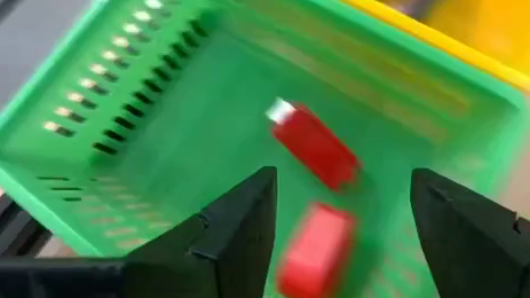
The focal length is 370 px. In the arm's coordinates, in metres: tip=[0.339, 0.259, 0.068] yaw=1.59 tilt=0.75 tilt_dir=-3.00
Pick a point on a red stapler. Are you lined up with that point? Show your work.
Red stapler: pixel (313, 144)
Going straight down, the gripper lands at: (351, 214)
Error right in the image: about -0.014 m
Error up in the image: about 0.026 m
Image right, in the arm's axes = (cos(yaw), sin(yaw)) = (cos(1.59), sin(1.59)) = (-0.019, 1.000)
Image up, in the arm's axes = (-sin(yaw), cos(yaw)) = (-1.000, -0.019)
Move = error right * image right + error up * image up = -0.014 * (-0.019, 1.000) + 0.026 * (-1.000, -0.019) = (-0.026, -0.014) m
Target = tip + move = (0.339, 0.259) + (-0.026, -0.014) = (0.313, 0.245) m
Distance to move = sqrt((-0.026)^2 + (-0.014)^2) = 0.030 m
Lined up (within 0.02 m)? 0.030 >= 0.02, so no
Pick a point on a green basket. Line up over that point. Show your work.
Green basket: pixel (116, 100)
Going straight down, the gripper lands at: (351, 214)
Error right in the image: about -0.100 m
Error up in the image: about 0.049 m
Image right, in the arm's axes = (cos(yaw), sin(yaw)) = (cos(1.59), sin(1.59)) = (-0.019, 1.000)
Image up, in the arm's axes = (-sin(yaw), cos(yaw)) = (-1.000, -0.019)
Move = error right * image right + error up * image up = -0.100 * (-0.019, 1.000) + 0.049 * (-1.000, -0.019) = (-0.047, -0.101) m
Target = tip + move = (0.339, 0.259) + (-0.047, -0.101) = (0.292, 0.158) m
Distance to move = sqrt((-0.047)^2 + (-0.101)^2) = 0.111 m
Lined up already (within 0.02 m)? 0.111 >= 0.02, so no
